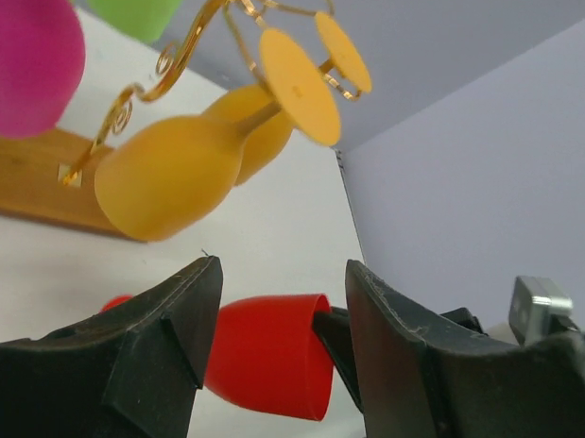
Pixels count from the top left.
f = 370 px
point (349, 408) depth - 677 mm
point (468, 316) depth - 276 mm
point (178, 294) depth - 101 mm
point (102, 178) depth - 264 mm
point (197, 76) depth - 716 mm
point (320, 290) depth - 752 mm
